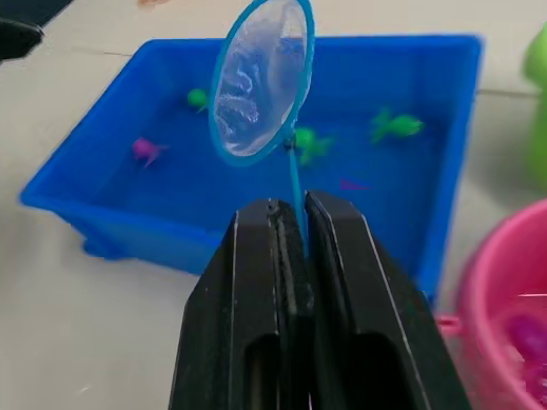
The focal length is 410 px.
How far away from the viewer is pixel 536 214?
16.9 cm

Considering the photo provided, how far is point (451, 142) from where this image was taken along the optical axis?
0.229 metres

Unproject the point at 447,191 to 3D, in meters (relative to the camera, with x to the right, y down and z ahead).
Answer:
(0.088, -0.007, 0.208)

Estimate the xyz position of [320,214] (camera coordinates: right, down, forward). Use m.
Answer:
(0.009, 0.002, 0.078)

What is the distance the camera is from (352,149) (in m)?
0.314

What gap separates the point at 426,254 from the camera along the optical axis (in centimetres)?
18.8

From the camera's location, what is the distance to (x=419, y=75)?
0.283m

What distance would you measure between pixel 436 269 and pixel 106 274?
9.76 inches

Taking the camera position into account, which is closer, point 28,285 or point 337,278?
point 337,278

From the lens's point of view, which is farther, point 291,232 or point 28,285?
point 28,285

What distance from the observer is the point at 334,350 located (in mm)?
62

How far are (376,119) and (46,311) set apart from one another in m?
0.301

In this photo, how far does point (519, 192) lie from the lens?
0.262m

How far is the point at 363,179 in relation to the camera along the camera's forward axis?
29.3cm

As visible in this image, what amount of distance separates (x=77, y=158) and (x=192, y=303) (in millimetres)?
317

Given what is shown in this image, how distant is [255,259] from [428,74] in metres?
0.260

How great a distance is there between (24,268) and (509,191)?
390 millimetres

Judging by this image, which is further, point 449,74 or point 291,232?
point 449,74

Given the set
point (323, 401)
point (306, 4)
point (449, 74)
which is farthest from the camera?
point (449, 74)

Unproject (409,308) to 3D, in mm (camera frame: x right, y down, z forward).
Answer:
(20, 15, 60)

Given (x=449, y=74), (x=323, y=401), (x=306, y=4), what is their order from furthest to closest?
(x=449, y=74), (x=306, y=4), (x=323, y=401)

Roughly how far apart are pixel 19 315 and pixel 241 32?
0.952 ft

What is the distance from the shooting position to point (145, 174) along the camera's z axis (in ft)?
1.215
